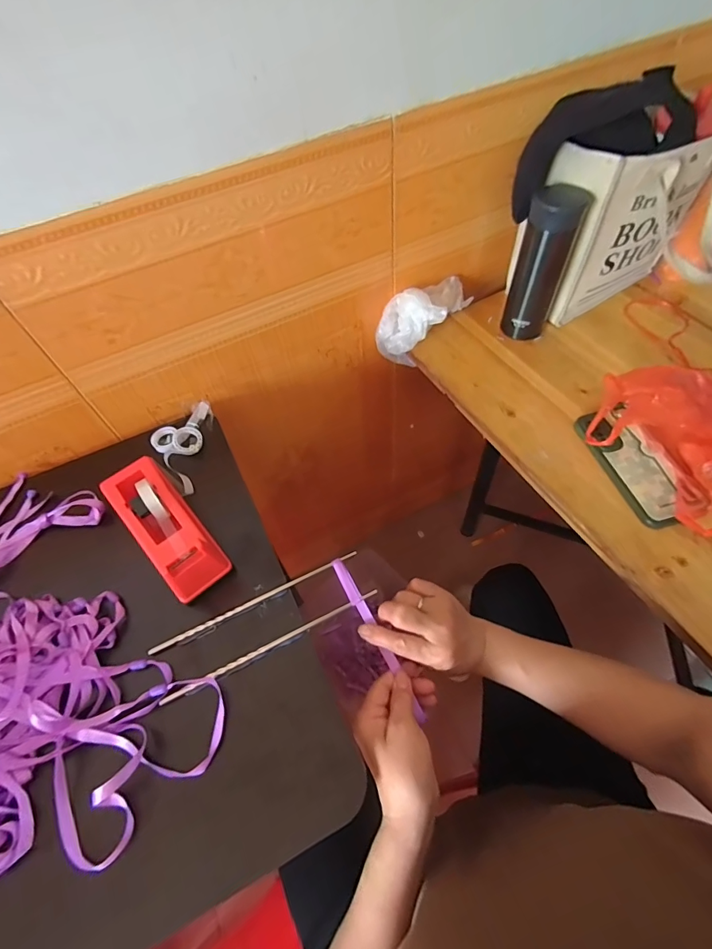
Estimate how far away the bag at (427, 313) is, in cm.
67.5
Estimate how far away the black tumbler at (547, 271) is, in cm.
59.1
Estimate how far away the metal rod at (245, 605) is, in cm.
43.6
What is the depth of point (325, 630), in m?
0.403
